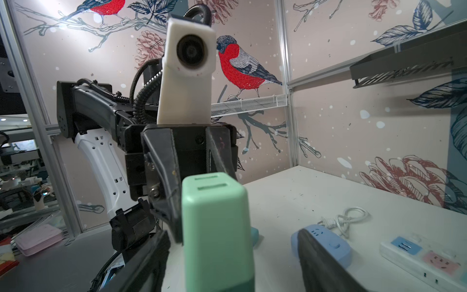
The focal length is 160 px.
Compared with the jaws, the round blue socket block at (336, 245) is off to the right.
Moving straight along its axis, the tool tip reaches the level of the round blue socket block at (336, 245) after 0.150 metres.
